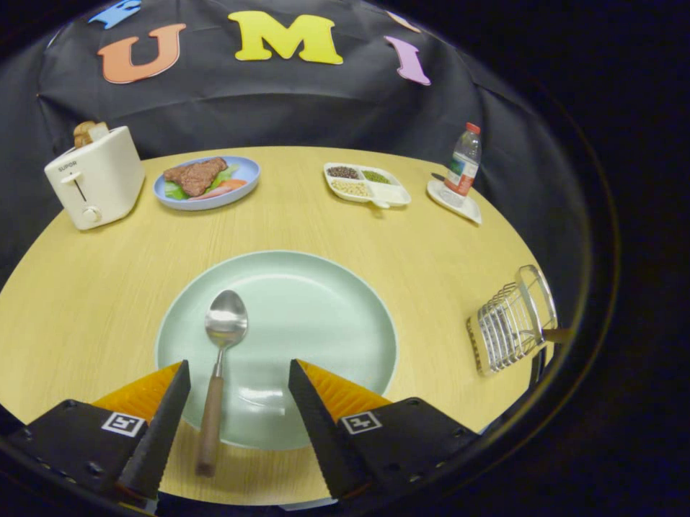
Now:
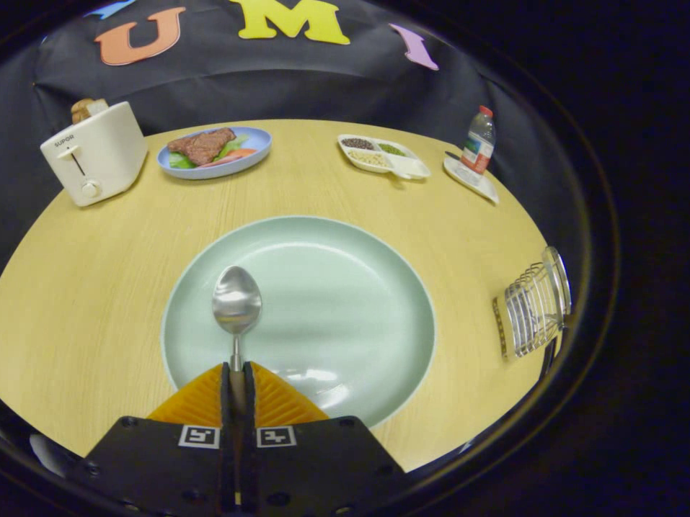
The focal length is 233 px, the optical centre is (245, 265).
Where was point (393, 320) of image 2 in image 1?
[361, 342]
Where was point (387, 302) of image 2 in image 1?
[356, 326]
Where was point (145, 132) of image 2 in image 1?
[142, 156]
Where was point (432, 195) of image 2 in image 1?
[412, 222]
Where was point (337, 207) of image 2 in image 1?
[317, 238]
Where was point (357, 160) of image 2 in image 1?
[340, 191]
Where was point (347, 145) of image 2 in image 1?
[331, 175]
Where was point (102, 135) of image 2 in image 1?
[103, 163]
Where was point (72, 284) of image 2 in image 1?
[74, 303]
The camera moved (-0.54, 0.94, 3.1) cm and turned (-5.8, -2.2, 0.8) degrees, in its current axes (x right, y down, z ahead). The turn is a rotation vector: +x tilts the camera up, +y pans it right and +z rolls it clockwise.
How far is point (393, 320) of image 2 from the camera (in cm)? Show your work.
In image 1: (361, 342)
Lens distortion: too large to triangulate
Depth by eye ≈ 15.9 cm
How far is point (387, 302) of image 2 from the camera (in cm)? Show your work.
In image 1: (356, 326)
Lens distortion: too large to triangulate
Depth by eye ≈ 17.1 cm
